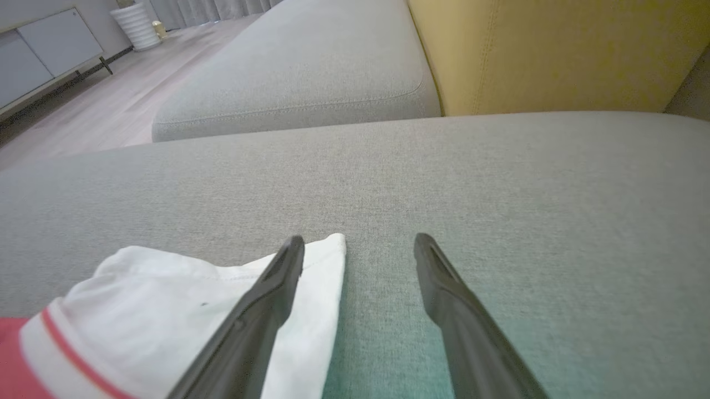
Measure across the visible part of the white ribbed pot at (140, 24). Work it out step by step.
True size ≈ 26.6 cm
Edge pixels: (124, 32), (150, 20)
Apparent size = √((150 − 124)² + (32 − 20)²) = 29 px
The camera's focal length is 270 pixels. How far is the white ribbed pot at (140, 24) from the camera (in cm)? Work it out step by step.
Distance = focal length × true size ÷ apparent size = 270 × 26.6 ÷ 29 = 247.7 cm
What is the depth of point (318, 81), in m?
0.470
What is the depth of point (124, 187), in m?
0.274
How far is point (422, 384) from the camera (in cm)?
12.6
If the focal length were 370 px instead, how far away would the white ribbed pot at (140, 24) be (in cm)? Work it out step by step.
Distance = focal length × true size ÷ apparent size = 370 × 26.6 ÷ 29 = 339.4 cm
